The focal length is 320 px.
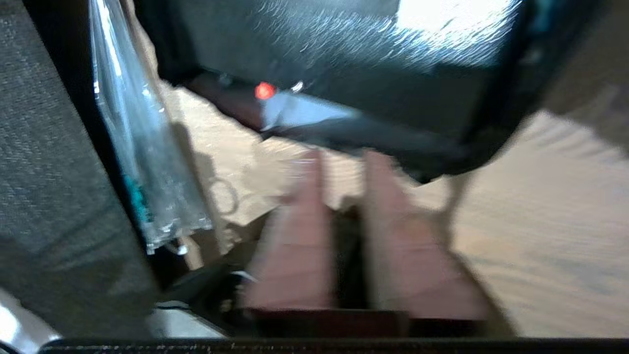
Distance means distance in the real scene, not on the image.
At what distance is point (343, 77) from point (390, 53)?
4.1cm

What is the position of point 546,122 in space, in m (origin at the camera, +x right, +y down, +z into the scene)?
(0.240, -0.059, 0.326)

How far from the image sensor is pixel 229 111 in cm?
30.7

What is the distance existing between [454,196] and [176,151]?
20.66 inches

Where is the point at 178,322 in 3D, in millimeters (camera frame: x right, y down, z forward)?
(-157, 164, 357)

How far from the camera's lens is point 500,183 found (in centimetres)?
38.0

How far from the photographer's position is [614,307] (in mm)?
389

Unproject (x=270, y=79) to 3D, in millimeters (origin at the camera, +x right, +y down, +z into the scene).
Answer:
(-41, -87, 278)

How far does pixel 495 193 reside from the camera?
39.0cm

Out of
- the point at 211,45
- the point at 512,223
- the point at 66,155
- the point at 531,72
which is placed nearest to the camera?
the point at 531,72

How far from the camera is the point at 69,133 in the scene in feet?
1.783

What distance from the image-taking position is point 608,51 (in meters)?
0.282

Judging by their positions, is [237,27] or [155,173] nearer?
[237,27]

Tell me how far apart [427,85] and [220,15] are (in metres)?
0.177

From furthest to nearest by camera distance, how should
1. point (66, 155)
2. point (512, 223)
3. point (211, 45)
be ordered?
point (66, 155) → point (512, 223) → point (211, 45)

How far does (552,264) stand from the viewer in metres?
0.400

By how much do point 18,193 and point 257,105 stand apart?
483mm

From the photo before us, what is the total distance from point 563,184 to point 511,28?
0.809ft

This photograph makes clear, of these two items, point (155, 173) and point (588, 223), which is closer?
point (588, 223)

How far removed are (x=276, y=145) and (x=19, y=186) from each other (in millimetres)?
418

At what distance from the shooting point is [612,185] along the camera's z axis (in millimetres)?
327

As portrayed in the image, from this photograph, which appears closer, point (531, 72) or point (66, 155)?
point (531, 72)

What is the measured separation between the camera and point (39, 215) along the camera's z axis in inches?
21.46
